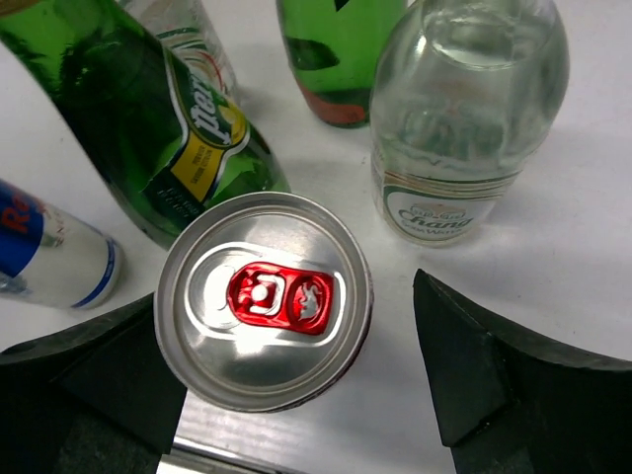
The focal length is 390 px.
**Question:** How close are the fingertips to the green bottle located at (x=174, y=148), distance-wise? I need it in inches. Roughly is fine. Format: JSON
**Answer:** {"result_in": 3}

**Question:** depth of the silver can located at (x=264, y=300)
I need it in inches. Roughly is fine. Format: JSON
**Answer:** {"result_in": 4}

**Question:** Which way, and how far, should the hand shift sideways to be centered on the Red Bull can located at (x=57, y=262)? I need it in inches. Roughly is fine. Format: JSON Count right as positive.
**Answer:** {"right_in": -5}

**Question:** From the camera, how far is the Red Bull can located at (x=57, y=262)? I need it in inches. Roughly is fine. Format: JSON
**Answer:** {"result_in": 7}

